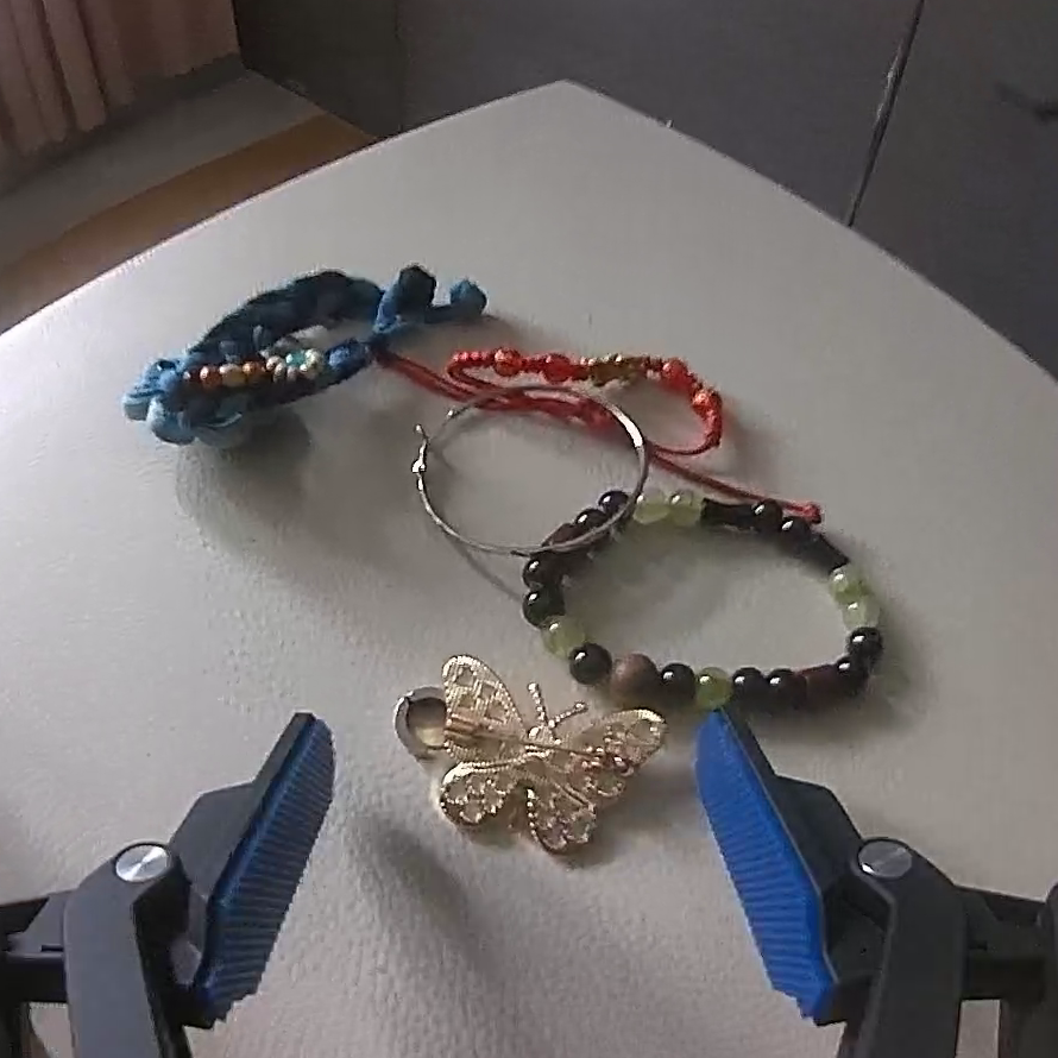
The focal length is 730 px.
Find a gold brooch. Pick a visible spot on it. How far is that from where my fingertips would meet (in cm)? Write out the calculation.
Where the fingertips would meet: pixel (515, 720), depth ≈ 13.1 cm
Gold brooch: pixel (501, 759), depth ≈ 12.8 cm
Ahead = object depth - fingertip depth = 12.8 - 13.1 = -0.3 cm
Right of the fingertips ≈ -0.3 cm
Down from the fingertips ≈ 0.7 cm
Total distance = √(ahead² + right² + down²) = √((-0.3)² + (-0.3)² + 0.7²) = 0.8 cm
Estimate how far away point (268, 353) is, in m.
0.183
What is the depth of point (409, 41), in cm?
88.5
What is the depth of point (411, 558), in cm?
15.4
